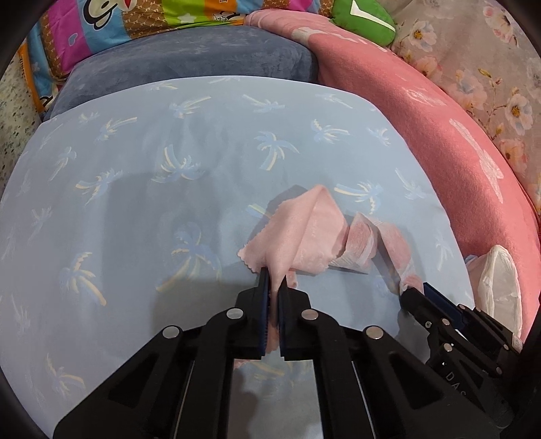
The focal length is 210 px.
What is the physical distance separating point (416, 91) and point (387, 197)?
36.3 centimetres

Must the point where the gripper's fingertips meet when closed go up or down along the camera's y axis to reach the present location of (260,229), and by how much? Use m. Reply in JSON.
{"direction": "up", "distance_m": 0.028}

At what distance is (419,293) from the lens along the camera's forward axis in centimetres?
12.4

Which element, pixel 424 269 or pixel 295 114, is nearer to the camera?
pixel 424 269

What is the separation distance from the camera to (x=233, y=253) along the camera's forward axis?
136 millimetres

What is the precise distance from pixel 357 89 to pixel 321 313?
1.667ft

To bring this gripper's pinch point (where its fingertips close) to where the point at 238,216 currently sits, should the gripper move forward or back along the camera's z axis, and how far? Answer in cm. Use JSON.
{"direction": "forward", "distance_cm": 1.9}

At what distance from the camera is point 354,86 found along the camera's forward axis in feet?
1.312

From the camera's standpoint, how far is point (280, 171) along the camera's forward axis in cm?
17.7

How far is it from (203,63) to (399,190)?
0.449 m

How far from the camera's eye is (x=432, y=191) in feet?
0.731

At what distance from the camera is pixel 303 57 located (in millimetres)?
451

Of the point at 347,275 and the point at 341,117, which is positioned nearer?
the point at 347,275

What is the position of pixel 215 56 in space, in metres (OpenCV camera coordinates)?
(-0.135, -0.370, 0.345)

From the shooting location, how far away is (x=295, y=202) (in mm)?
143

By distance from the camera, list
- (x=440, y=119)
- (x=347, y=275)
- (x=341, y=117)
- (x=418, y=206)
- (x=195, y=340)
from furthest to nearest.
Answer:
(x=440, y=119) > (x=341, y=117) > (x=418, y=206) > (x=347, y=275) > (x=195, y=340)

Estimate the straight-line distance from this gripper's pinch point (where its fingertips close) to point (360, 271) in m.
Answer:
0.064

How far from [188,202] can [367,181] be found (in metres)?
0.167

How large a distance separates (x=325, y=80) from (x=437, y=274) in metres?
0.553

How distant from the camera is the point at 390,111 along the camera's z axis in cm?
35.3

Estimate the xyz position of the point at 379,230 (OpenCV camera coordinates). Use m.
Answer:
(0.079, 0.007, 0.144)

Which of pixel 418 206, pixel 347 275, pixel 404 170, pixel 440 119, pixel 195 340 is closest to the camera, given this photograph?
pixel 195 340

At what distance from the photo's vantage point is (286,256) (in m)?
0.120

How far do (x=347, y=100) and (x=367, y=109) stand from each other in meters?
0.036

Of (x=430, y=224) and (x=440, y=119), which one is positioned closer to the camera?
(x=430, y=224)

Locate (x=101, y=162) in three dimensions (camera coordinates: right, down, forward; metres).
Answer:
(-0.171, -0.058, 0.146)

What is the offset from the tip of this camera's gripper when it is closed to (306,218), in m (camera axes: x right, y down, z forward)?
(0.021, -0.036, 0.006)
